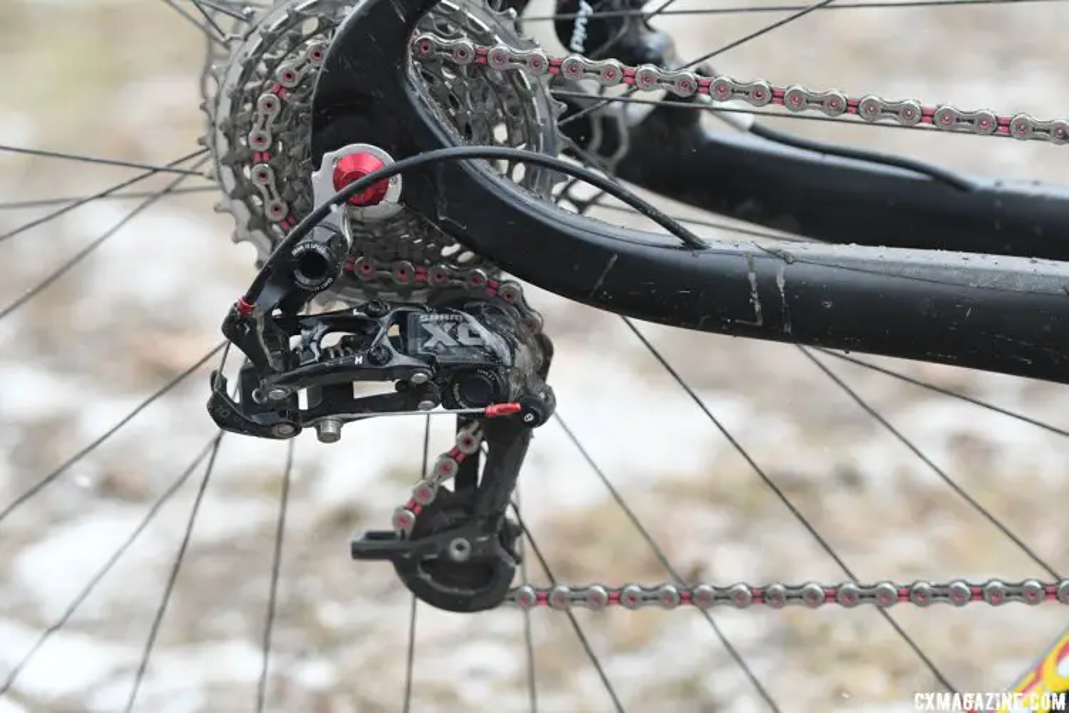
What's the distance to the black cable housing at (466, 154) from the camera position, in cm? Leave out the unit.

69.4

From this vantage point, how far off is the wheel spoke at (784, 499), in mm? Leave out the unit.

820

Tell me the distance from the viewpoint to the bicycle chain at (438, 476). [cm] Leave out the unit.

76.8

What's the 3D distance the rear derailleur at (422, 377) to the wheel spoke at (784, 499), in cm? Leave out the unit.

18.2

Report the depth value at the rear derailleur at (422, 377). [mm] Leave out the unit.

705

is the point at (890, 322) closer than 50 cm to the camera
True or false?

false

